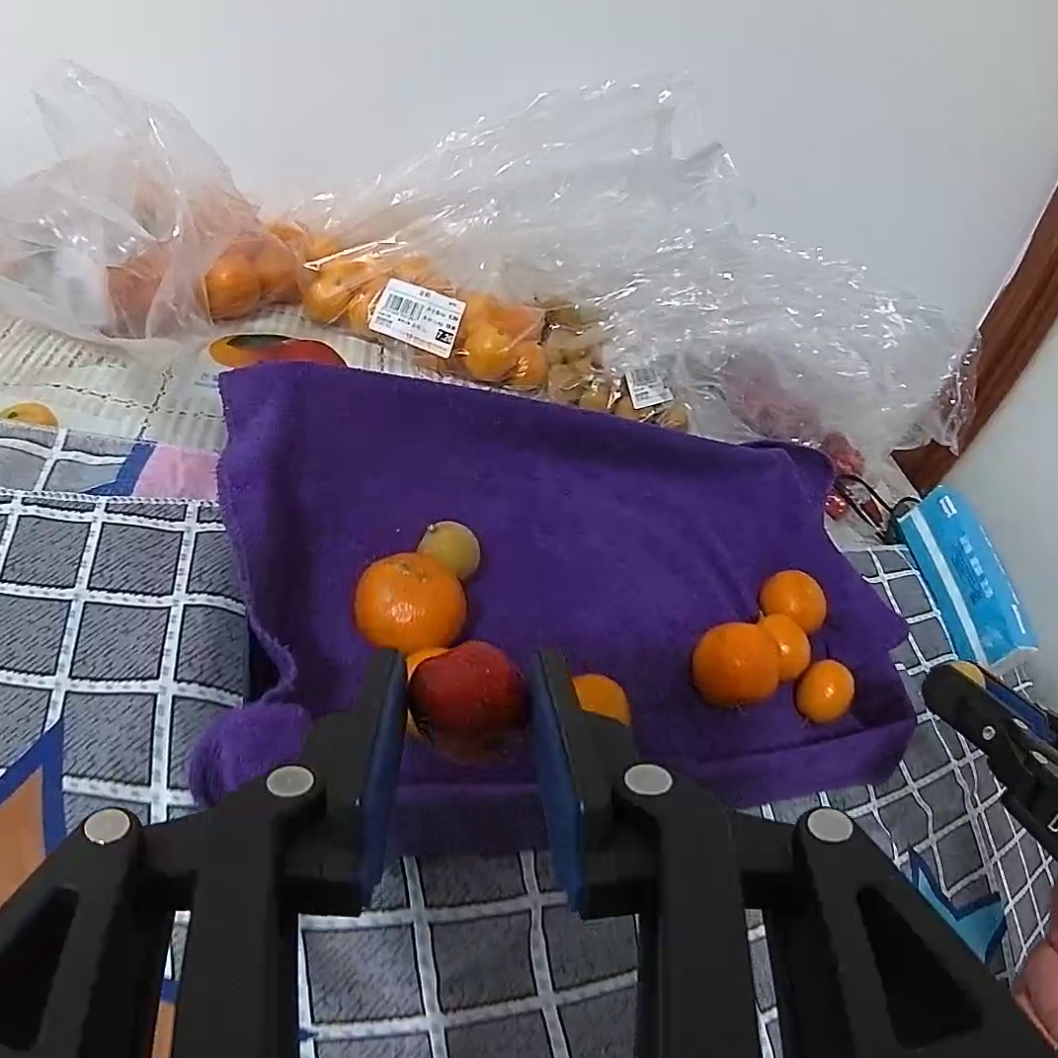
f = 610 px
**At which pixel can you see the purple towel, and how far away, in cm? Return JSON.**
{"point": [574, 509], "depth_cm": 32.4}

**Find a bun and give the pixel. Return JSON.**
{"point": null}

